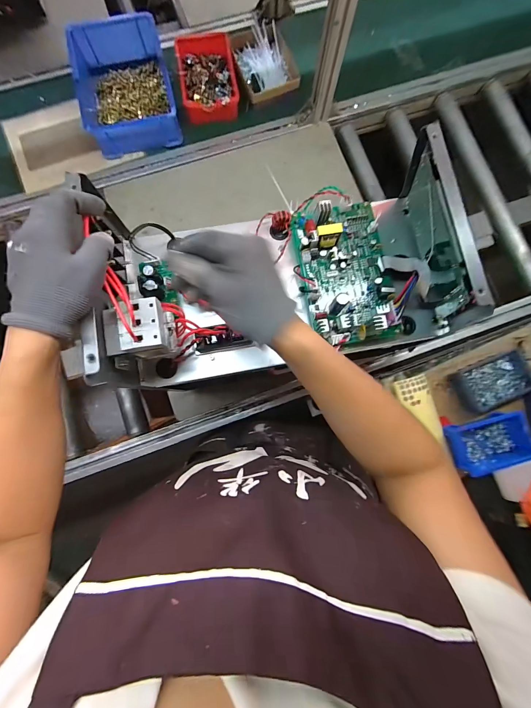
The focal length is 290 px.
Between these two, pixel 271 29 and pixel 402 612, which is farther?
pixel 271 29

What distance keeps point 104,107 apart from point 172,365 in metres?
0.752

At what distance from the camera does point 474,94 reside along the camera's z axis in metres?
0.822

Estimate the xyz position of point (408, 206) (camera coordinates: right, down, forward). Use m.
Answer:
(0.221, -0.229, 0.453)

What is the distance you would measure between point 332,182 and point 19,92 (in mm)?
842

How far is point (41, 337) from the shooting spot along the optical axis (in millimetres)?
252

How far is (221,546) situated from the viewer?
195 mm

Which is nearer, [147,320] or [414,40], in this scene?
[147,320]

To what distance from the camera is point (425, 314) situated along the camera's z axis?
1.434ft

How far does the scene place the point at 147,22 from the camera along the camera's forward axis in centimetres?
70.5

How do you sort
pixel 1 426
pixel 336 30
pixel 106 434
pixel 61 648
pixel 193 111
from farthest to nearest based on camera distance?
1. pixel 106 434
2. pixel 193 111
3. pixel 336 30
4. pixel 1 426
5. pixel 61 648

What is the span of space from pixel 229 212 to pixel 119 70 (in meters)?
0.458

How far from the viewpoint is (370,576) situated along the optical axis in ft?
0.625

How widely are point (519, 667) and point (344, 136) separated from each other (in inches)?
38.49

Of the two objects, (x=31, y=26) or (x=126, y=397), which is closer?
(x=126, y=397)

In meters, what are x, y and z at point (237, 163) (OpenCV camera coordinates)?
(-0.072, -0.489, 0.749)

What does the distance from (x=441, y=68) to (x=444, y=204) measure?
81.8 cm

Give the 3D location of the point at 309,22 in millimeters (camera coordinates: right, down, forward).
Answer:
(124, -923, 812)

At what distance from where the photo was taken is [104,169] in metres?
0.724

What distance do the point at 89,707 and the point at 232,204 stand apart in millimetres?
825

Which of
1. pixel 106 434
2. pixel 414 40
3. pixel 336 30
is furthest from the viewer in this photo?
pixel 106 434

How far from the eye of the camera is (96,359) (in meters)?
0.278

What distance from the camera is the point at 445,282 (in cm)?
40.0
